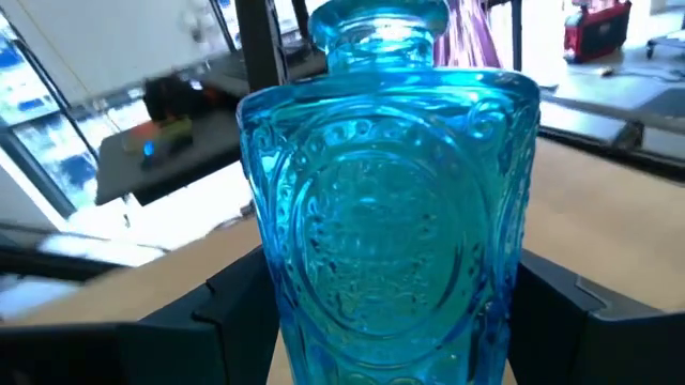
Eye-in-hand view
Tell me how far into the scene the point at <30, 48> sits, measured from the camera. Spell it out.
Seven feet.
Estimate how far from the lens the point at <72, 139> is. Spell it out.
Eight feet.
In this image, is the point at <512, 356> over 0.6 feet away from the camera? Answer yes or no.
No.
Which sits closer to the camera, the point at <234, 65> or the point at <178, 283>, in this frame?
The point at <178, 283>.
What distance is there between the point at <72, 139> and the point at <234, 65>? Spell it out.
Eight feet.
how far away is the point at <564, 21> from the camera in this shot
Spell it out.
Ten feet.
